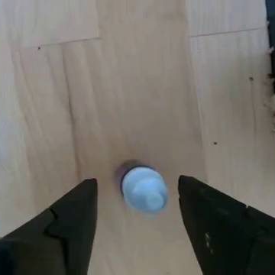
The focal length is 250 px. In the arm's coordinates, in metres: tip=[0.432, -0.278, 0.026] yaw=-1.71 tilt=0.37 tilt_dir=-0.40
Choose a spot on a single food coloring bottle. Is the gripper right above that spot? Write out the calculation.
Single food coloring bottle: pixel (142, 188)
Going straight down, the gripper lands at: (136, 183)
Offset right in the picture ≈ -0.001 m
Offset up in the picture ≈ 0.001 m
Picture right, in the arm's axes = (cos(yaw), sin(yaw)) = (cos(-1.71), sin(-1.71)) = (-0.139, -0.990)
Picture up, in the arm's axes = (-sin(yaw), cos(yaw)) = (0.990, -0.139)
Move = offset right × picture right + offset up × picture up = -0.001 × (-0.139, -0.990) + 0.001 × (0.990, -0.139) = (0.001, 0.001) m
Goal = tip + move = (0.432, -0.278) + (0.001, 0.001) = (0.433, -0.277) m
Distance to move = √(0.001² + 0.001²) = 0.001 m
Lined up (within 0.02 m)? 0.001 < 0.02, so yes
